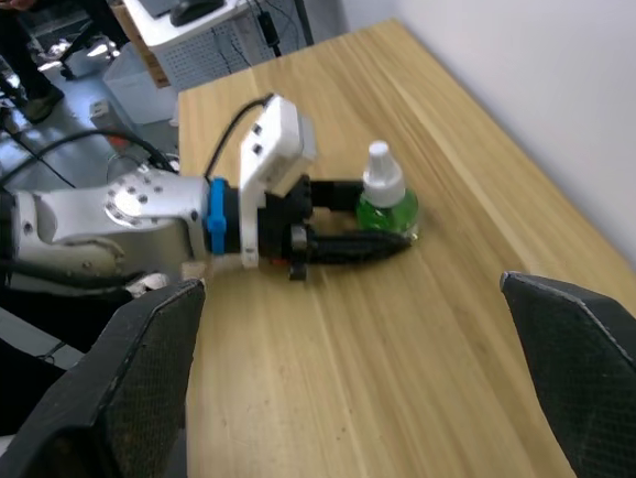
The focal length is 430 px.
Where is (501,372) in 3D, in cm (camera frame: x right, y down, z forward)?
(10.8, 7.9, 25.2)

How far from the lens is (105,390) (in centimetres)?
6.0

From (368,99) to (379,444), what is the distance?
0.331 m

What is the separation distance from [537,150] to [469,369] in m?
0.215

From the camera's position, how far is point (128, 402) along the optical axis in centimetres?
6.3

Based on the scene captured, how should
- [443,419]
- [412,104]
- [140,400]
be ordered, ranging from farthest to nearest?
[412,104] > [443,419] > [140,400]

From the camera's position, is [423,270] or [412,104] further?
[412,104]

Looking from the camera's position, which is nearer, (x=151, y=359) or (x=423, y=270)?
(x=151, y=359)

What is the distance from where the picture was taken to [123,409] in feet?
0.202

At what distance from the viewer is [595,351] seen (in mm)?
69

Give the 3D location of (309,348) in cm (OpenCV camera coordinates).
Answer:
(-0.6, 7.4, 28.8)

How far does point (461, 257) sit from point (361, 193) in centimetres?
8.8

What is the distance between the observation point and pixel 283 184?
0.287 meters

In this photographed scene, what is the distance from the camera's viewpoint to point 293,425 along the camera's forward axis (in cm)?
25.9

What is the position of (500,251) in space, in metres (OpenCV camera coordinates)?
(0.126, 0.009, 0.297)

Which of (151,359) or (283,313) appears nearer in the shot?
(151,359)

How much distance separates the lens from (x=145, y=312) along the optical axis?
77 millimetres

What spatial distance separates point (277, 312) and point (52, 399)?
0.825 feet

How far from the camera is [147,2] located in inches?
36.25

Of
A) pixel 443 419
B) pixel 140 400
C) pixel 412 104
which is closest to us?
pixel 140 400

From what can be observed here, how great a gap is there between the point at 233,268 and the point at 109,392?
286 mm

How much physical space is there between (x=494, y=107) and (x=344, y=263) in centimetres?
23.0

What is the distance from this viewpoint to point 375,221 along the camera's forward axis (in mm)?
320
